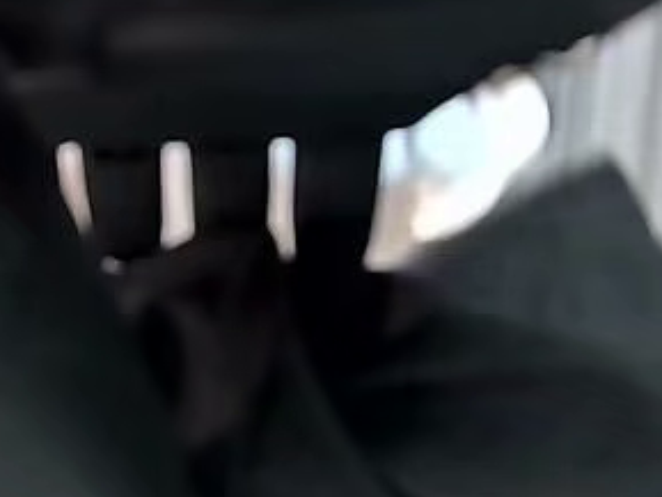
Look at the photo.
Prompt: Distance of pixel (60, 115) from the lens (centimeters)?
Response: 9

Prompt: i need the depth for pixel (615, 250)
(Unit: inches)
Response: 5

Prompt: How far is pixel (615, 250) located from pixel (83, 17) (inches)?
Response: 4

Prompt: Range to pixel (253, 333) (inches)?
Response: 4

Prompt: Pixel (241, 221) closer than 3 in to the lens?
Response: No

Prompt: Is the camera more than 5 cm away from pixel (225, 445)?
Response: Yes

